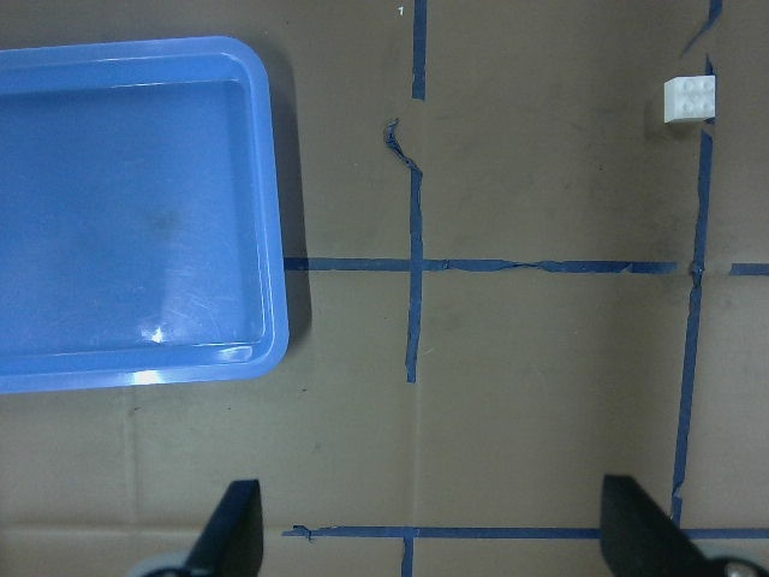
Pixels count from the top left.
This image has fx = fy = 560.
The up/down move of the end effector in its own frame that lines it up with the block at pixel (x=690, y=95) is 17.7 centimetres up.
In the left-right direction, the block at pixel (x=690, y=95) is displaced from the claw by 22.3 centimetres right.
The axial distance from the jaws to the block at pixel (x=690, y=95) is 29.5 centimetres.
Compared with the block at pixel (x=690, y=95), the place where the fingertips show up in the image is lower.
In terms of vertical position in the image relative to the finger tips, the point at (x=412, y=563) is further down.
